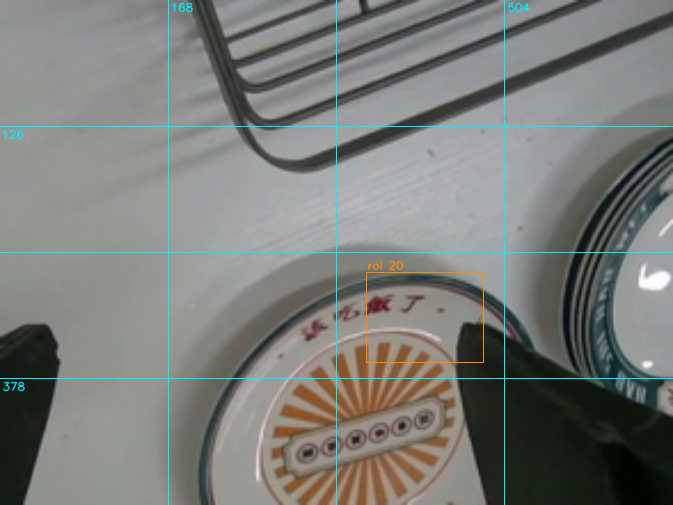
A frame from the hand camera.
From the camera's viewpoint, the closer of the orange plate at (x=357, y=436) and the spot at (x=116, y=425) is the spot at (x=116, y=425).
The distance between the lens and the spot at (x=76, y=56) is 11.2 in.
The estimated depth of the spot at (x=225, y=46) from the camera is 12.0 in.
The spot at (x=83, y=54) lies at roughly 11.2 in from the camera.
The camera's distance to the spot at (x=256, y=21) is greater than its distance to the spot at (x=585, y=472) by 8.6 in.
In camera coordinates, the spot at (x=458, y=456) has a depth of 17.1 in.
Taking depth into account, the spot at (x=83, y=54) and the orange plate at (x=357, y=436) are 9.7 in apart.
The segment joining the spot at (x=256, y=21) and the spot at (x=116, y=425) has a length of 8.0 in.
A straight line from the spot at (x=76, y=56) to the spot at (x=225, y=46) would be 2.4 in long.
